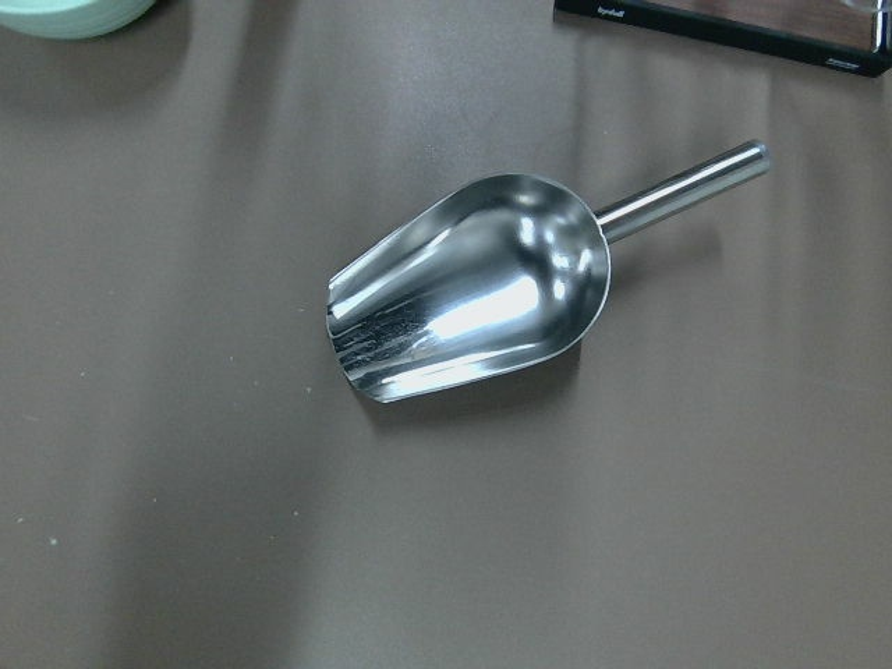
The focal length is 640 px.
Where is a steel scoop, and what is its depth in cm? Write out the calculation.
Location: (474, 286)
Edge pixels: (526, 174), (578, 343)
Size in pixels = √((578 - 526)² + (343 - 174)²) = 177 px
Actual size ≈ 9.0 cm
Distance from the camera = focal length · actual size / size in pixels = 640 · 9.0 / 177 = 32.5 cm
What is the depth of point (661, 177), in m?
0.380
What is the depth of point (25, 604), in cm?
31.2
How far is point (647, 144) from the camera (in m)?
0.383
